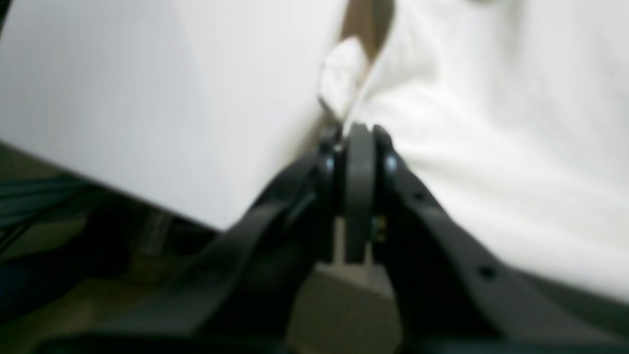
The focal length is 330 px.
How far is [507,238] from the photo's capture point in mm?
160

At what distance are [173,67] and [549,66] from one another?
202 mm

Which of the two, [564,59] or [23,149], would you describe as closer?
[564,59]

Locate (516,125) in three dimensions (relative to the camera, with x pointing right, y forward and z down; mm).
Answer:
(105, 161, -27)

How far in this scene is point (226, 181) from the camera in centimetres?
18.9

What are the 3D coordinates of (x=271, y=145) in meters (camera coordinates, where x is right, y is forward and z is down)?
(-0.023, 0.184, -0.017)

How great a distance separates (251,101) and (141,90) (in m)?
0.065

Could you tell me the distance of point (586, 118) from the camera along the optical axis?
6.00 inches

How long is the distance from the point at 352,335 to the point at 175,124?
888 millimetres

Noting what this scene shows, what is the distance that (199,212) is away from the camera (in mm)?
192

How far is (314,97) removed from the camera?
178 mm

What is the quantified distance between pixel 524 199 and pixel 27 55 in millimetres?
292

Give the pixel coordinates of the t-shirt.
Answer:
(548,144)

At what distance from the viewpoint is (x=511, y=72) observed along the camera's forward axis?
0.524 ft

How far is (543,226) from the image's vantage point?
0.158 meters

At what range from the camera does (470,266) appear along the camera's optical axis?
0.205 feet

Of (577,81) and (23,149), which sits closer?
(577,81)
